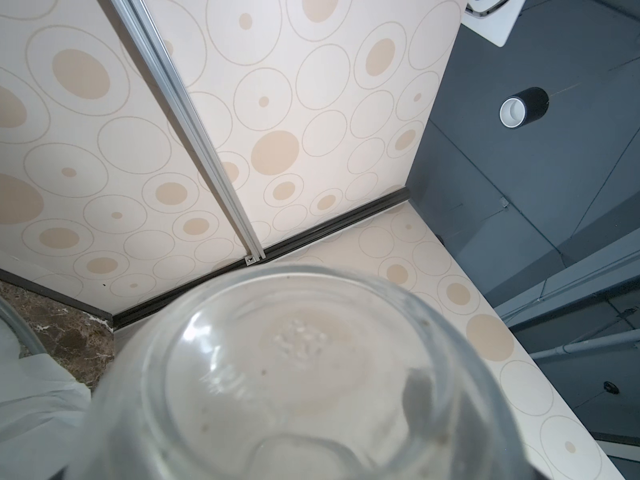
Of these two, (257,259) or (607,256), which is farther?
(607,256)

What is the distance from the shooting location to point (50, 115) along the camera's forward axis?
33.5cm

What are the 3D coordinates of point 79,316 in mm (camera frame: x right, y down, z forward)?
(-555, 165, 569)

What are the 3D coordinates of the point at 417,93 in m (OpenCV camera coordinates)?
(0.211, -0.300, 0.608)

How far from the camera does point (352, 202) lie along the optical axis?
837mm

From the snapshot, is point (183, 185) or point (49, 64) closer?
point (49, 64)

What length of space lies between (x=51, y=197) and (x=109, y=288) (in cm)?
29.7

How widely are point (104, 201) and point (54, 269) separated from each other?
0.695ft

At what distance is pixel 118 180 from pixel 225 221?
9.38 inches

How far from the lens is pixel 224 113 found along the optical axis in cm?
44.3

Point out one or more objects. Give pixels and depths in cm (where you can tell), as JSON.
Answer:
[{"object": "spotlight", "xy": [523, 107], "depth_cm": 167.6}, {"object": "bare grey ceiling", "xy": [582, 145]}]

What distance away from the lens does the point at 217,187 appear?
50.7 cm

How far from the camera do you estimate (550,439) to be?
0.610m

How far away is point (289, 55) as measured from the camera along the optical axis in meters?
0.426

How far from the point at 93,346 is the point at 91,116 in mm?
495

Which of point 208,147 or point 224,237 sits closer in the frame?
point 208,147

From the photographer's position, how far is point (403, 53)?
0.520 metres

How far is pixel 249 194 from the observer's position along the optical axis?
24.08 inches
